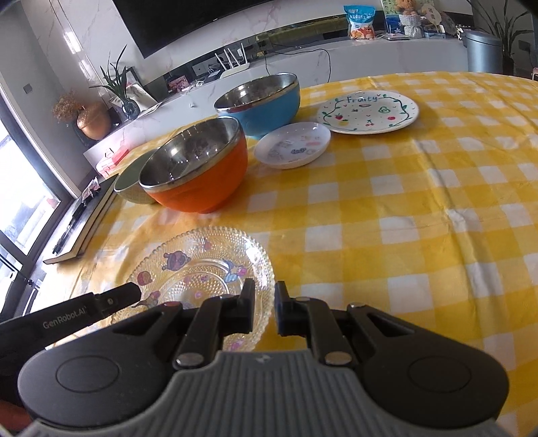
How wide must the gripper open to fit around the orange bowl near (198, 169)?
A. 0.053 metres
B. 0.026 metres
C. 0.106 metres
C.
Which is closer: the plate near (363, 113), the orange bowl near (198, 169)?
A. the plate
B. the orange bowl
B.
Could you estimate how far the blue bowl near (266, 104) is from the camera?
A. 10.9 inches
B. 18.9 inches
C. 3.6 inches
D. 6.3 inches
A.
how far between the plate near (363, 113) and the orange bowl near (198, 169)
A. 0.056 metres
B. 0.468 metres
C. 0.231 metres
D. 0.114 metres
C.
